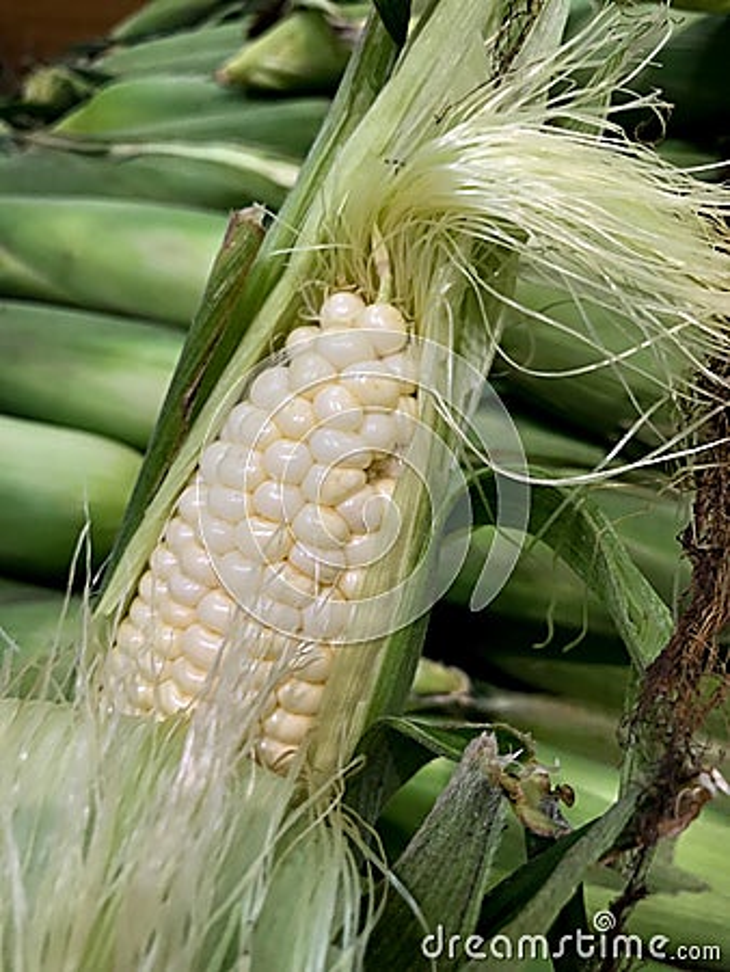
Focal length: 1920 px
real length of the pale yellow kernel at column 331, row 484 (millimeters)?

13 millimeters

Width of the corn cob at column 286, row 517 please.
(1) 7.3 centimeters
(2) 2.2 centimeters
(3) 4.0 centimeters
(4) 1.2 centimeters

(3) 4.0 centimeters

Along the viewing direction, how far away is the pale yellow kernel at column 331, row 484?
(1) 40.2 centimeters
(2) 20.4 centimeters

(1) 40.2 centimeters

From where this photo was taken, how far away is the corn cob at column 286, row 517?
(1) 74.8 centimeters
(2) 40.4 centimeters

(2) 40.4 centimeters

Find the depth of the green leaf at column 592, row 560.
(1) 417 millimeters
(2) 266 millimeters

(1) 417 millimeters

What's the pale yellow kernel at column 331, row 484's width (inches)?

0.3 inches

